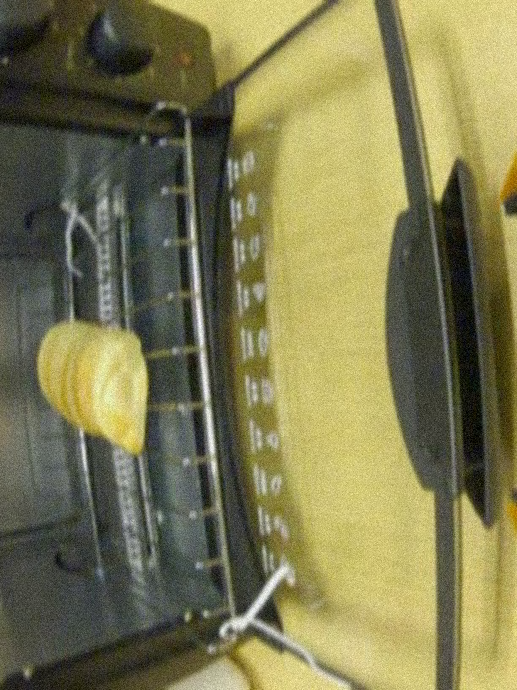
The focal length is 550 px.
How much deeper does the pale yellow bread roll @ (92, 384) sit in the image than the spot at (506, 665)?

0.052 m

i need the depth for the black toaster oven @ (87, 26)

0.208 m

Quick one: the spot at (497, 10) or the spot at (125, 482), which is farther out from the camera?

the spot at (125, 482)

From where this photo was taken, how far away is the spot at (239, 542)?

0.242 m

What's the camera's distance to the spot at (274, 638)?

0.211 m

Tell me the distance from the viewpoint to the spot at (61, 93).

0.205 m

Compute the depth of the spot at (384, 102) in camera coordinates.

0.191 m

